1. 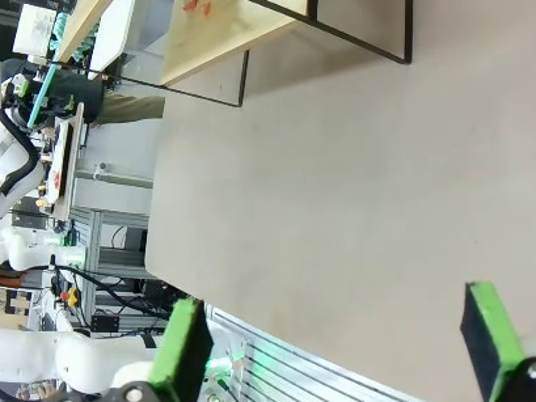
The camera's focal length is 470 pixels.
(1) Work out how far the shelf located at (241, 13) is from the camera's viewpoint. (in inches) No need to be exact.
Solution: About 22 inches.
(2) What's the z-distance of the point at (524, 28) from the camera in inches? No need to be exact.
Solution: About 16 inches.
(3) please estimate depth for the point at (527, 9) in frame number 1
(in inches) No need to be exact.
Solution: About 16 inches.
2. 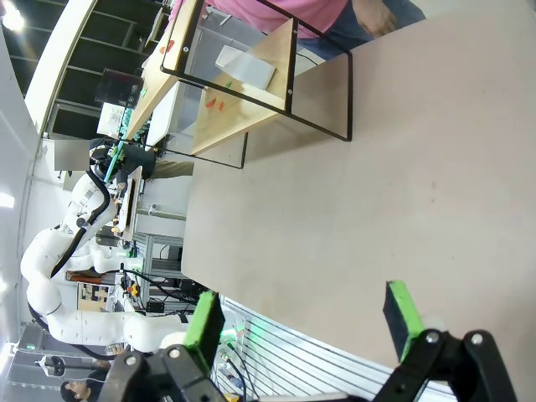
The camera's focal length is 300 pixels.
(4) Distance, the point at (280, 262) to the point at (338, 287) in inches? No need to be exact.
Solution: About 7 inches.
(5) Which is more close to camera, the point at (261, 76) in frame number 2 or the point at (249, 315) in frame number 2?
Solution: The point at (261, 76) in frame number 2.
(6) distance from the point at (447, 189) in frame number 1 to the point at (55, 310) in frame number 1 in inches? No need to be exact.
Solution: About 96 inches.
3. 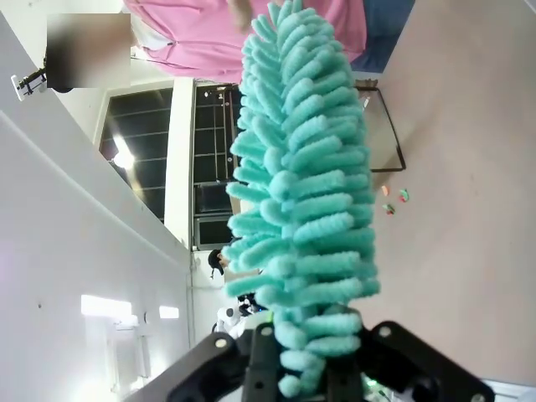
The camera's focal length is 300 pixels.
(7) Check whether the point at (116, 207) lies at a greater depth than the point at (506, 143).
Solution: Yes.
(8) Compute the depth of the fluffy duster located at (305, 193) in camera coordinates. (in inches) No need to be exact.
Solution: About 4 inches.
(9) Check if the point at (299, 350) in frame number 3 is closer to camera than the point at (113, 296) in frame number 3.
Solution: Yes.
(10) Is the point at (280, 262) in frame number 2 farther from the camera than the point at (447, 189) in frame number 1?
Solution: Yes.
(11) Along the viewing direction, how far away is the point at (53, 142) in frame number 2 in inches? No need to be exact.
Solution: About 164 inches.
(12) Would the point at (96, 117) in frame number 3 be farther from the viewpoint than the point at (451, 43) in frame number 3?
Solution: Yes.
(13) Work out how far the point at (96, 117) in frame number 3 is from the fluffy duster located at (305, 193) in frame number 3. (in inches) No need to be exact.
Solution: About 219 inches.
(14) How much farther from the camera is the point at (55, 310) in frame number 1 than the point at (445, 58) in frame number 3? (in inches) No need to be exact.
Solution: 80 inches.
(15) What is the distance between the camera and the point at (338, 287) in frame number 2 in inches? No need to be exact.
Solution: About 20 inches.
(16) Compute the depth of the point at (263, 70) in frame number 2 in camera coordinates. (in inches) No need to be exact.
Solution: About 20 inches.
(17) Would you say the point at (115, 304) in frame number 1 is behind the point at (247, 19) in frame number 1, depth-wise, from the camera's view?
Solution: Yes.
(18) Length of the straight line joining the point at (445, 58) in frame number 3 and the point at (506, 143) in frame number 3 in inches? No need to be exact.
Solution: About 7 inches.
